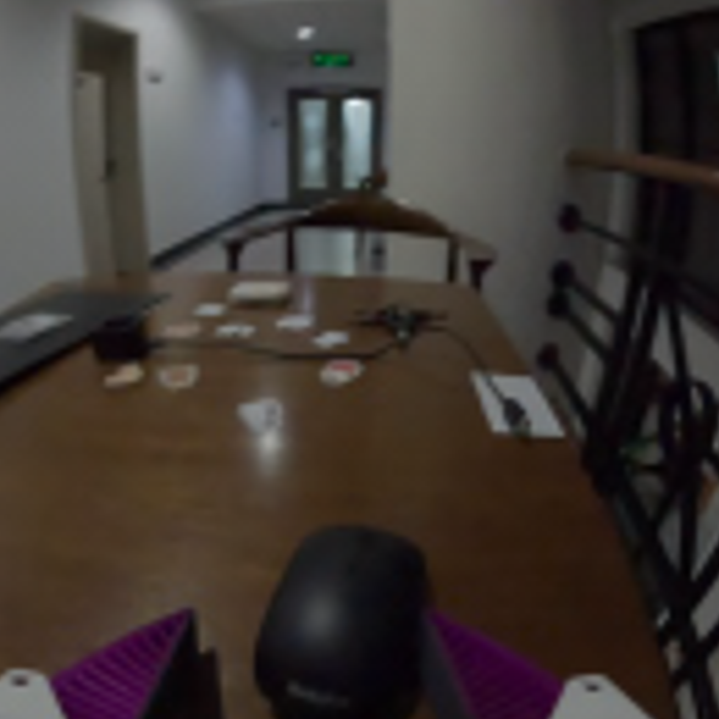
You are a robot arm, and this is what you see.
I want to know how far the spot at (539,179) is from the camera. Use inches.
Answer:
53.6 in.
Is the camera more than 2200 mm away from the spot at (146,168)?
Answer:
Yes.
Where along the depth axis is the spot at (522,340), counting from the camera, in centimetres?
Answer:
158.3 cm.
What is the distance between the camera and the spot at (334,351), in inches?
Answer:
18.3 in.
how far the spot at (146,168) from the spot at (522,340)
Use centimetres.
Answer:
324.6 cm.
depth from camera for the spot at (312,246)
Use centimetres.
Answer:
491.7 cm.
